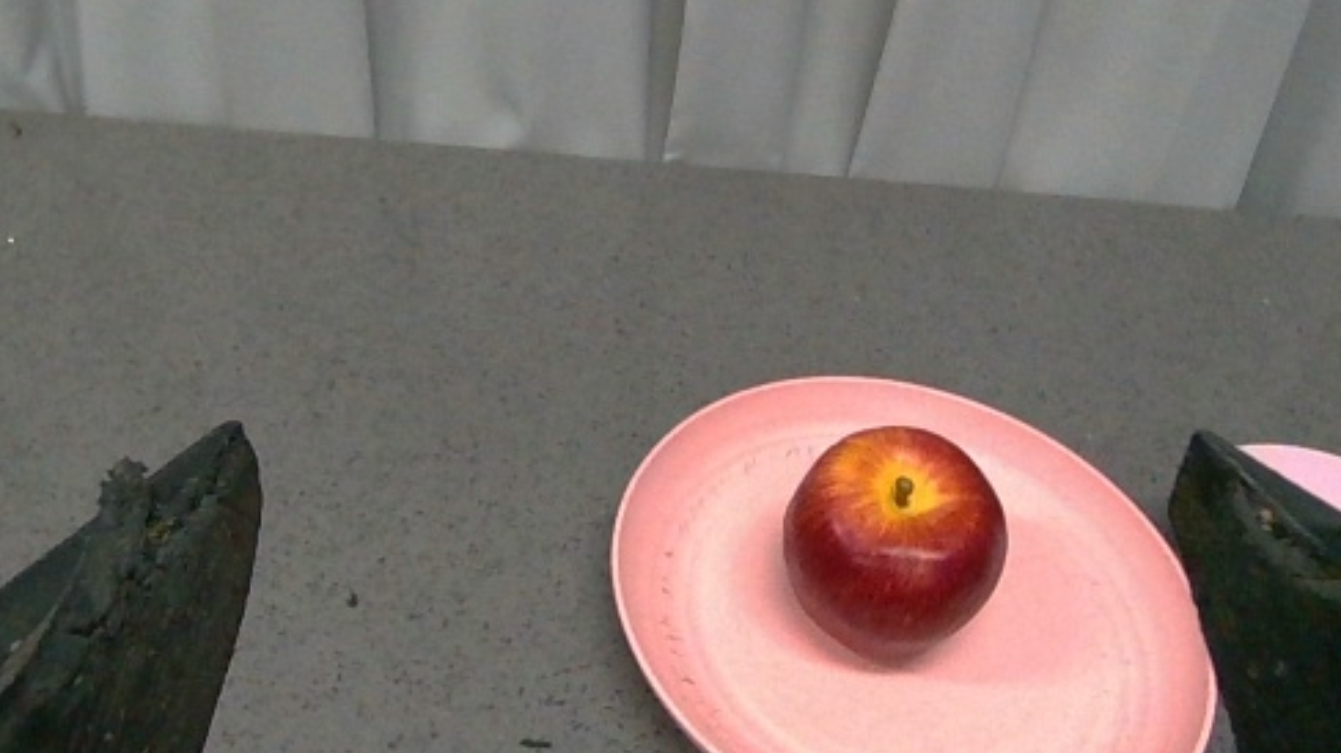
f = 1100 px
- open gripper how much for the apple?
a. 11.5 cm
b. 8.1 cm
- b
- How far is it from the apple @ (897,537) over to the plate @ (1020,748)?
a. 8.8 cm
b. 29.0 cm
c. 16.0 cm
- a
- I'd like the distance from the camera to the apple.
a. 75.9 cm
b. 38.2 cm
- b
